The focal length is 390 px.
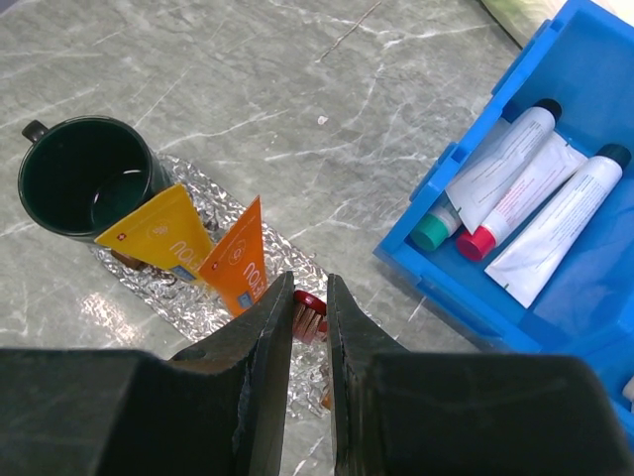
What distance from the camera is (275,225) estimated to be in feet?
1.160

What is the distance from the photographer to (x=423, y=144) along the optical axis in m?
0.380

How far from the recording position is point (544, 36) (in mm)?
283

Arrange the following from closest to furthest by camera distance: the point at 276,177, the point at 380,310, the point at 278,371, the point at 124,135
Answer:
1. the point at 278,371
2. the point at 124,135
3. the point at 380,310
4. the point at 276,177

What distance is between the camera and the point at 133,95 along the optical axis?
38.0 centimetres

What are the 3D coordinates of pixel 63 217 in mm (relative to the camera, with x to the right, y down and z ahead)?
(-195, -14, 290)

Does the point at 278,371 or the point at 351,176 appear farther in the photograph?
the point at 351,176

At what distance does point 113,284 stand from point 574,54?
1.420 ft

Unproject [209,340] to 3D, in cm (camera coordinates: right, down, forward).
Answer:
(-2.5, 2.3, 8.5)

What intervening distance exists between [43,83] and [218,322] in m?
0.295

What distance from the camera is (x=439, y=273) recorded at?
29.2 centimetres

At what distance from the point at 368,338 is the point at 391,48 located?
393 millimetres

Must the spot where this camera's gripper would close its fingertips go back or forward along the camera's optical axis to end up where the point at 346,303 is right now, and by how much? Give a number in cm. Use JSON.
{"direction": "back", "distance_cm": 3.9}

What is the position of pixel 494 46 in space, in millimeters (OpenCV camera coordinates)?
(182, -203, 412)

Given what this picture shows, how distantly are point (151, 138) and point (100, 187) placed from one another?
0.067 meters

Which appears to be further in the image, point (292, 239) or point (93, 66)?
point (93, 66)

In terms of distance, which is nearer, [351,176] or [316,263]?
[316,263]

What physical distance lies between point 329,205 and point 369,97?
0.122m

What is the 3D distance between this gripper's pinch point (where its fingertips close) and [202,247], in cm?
10.9

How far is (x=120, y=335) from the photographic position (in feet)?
1.065

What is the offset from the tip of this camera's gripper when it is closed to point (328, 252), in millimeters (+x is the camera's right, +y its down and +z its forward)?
(9, -4, 201)

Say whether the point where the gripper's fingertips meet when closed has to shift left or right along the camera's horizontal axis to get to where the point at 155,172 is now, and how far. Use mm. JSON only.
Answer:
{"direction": "left", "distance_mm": 114}

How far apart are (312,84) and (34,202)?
0.260 m

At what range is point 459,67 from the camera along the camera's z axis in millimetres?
404

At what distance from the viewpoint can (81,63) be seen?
386 millimetres

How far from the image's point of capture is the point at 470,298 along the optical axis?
0.289m

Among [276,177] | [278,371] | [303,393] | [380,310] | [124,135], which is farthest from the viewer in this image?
[276,177]
